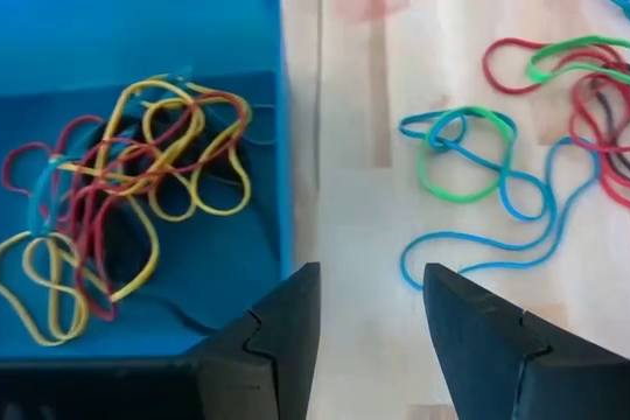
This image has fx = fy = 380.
The sideways and vertical offset from the gripper's axis to the teal-blue bin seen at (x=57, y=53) is 177 millimeters to the left and 69 millimeters up.
Along the gripper's pointing direction, the teal-blue bin lies ahead of the fingertips by 142 millimeters.
